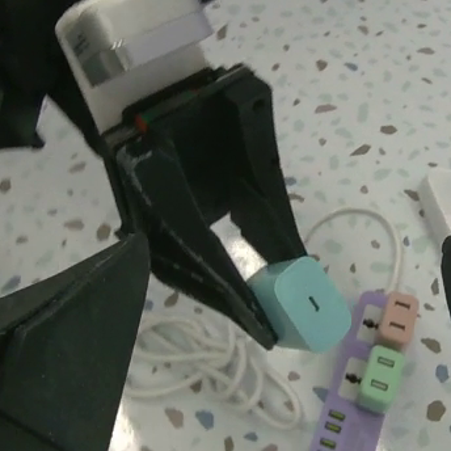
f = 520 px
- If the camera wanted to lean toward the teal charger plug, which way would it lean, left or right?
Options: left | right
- right
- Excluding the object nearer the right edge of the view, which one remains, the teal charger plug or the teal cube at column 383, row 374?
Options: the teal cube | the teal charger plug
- the teal charger plug
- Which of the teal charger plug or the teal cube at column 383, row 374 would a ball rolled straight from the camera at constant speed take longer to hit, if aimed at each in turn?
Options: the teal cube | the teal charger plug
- the teal cube
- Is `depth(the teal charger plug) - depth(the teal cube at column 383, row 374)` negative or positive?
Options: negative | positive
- negative
